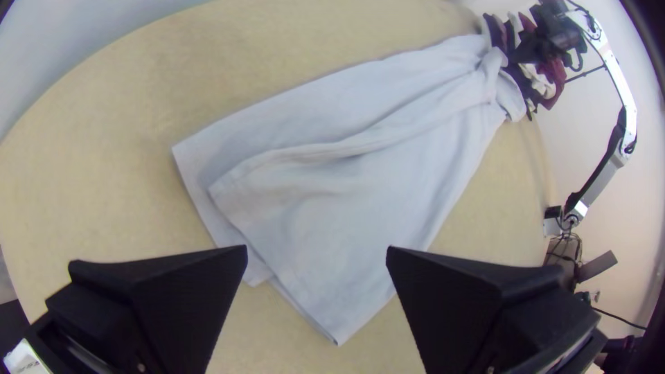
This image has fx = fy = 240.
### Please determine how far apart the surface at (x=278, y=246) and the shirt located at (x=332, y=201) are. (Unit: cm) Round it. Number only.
6

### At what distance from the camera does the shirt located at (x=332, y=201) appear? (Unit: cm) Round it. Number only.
21

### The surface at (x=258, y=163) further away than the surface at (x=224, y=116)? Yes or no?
no

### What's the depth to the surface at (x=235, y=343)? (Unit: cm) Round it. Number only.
16

